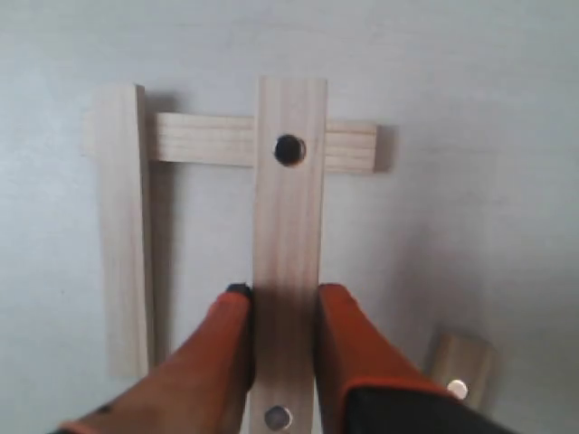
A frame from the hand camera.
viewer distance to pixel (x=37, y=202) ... 6.9 in
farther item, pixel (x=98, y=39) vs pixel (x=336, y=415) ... pixel (x=98, y=39)
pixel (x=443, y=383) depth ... 5.9 in
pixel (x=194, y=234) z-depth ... 6.5 in
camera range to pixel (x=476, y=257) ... 6.0 in
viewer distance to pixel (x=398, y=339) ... 6.2 in
